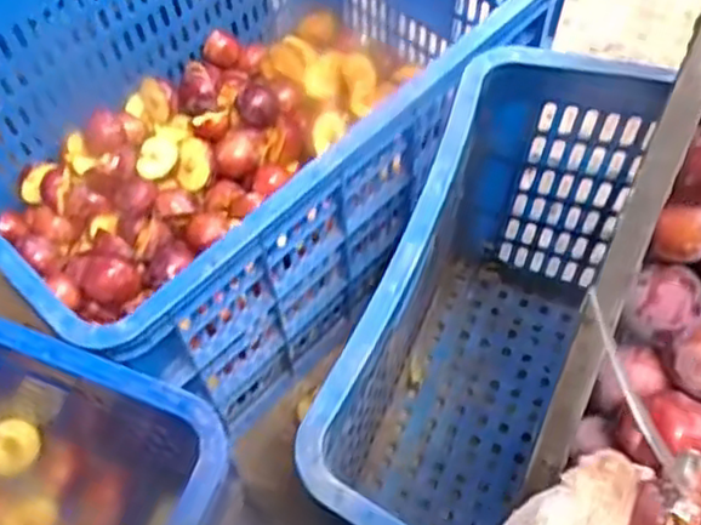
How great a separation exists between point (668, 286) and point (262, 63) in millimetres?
612

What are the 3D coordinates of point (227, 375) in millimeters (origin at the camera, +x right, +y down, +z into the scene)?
(-109, 99, 717)

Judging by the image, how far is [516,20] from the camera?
2.252ft

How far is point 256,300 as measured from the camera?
0.676 meters

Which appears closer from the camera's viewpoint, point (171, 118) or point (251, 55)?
point (171, 118)

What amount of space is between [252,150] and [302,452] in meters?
0.481

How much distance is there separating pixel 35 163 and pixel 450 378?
48.7 centimetres

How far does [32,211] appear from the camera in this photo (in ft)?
2.804

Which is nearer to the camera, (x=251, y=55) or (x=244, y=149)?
(x=244, y=149)

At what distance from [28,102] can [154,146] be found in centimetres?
13.5

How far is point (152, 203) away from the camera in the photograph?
2.744 ft

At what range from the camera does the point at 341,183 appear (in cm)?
64.6

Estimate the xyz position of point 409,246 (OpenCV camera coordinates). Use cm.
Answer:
(3.8, -1.1, 55.2)

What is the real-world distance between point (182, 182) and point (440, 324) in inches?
12.26

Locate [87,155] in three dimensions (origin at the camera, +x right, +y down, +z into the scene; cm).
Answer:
(-27.9, -11.3, 86.1)

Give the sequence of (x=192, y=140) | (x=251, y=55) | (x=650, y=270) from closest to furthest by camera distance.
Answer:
(x=650, y=270) → (x=192, y=140) → (x=251, y=55)

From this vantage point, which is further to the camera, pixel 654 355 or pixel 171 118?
pixel 171 118

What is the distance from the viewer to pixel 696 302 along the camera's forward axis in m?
0.510

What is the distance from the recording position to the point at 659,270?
521 mm

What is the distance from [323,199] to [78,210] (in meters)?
0.329

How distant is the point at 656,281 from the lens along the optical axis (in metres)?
0.517

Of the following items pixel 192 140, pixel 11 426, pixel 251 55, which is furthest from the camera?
pixel 251 55

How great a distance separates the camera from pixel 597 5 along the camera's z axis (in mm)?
1089
